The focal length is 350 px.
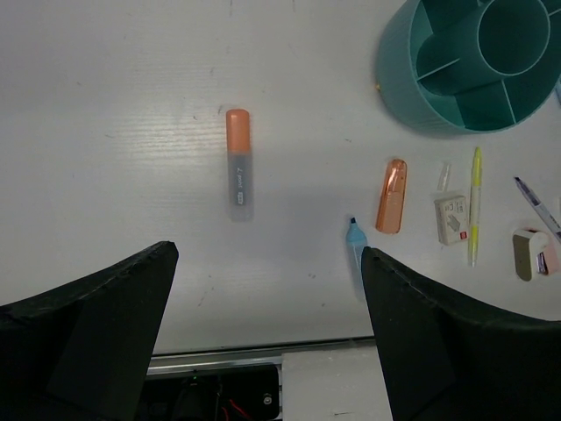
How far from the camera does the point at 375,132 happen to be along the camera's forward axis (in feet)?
1.27

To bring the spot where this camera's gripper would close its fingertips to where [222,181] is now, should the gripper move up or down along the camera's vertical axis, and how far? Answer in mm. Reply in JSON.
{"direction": "up", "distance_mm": 51}

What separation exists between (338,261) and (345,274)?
19 mm

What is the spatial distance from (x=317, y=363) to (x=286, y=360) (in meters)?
0.04

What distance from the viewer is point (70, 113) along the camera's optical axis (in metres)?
0.35

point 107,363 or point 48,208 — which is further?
point 48,208

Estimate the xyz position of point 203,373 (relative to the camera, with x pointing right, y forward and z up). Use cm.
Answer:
(-9.1, 40.5, -18.8)

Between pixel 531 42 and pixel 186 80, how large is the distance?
1.021ft

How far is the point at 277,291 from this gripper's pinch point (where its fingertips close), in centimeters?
26.7

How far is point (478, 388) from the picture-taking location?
64 millimetres

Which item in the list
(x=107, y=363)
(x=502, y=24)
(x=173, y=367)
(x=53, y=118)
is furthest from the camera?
(x=173, y=367)

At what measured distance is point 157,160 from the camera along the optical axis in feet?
1.19

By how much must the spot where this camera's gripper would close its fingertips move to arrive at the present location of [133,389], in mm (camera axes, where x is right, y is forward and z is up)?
(-42, -38, -41)

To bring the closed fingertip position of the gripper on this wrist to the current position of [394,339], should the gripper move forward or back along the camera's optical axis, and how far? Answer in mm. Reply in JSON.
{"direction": "back", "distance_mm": 44}

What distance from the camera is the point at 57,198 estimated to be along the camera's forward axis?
0.36 m

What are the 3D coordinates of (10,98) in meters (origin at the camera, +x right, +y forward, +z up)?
(-0.267, 0.337, 0.114)

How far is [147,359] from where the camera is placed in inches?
4.82

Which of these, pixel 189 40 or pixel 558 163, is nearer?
pixel 189 40

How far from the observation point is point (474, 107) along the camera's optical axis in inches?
13.45

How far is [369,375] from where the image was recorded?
434mm

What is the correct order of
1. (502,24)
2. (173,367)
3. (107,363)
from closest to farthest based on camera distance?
(107,363) → (502,24) → (173,367)

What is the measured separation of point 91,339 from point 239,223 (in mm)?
301

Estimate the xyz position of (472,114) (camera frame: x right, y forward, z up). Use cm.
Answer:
(19.6, 34.8, 10.1)

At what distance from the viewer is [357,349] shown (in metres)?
0.43

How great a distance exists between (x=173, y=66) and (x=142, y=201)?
0.14m

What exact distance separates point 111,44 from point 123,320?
1.091 ft

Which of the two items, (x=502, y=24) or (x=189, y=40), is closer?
(x=502, y=24)
